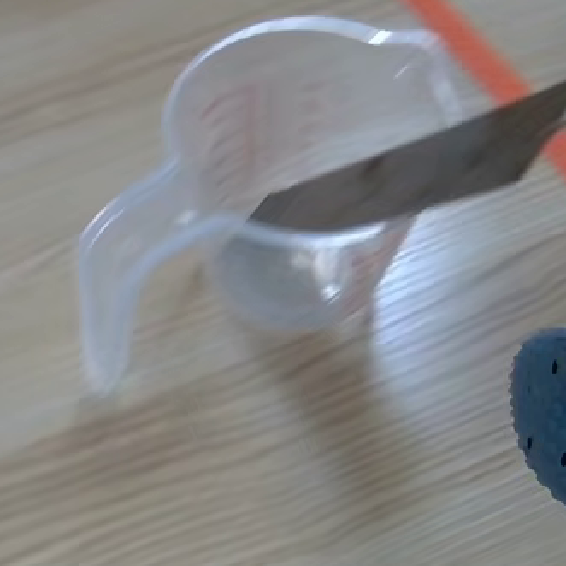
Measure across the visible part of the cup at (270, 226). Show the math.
True size: about 11.4 cm
Edge pixels: (217, 43), (300, 330)
Apparent size = sqrt((300 - 217)^2 + (330 - 43)^2) = 299 px
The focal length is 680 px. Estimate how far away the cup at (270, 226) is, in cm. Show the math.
Distance = focal length * true size / apparent size = 680 * 11.4 / 299 = 25.9 cm
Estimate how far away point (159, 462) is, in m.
0.25
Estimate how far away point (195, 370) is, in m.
0.27
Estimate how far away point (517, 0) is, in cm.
35.9
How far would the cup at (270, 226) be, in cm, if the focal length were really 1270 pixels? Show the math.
Distance = focal length * true size / apparent size = 1270 * 11.4 / 299 = 48.4 cm
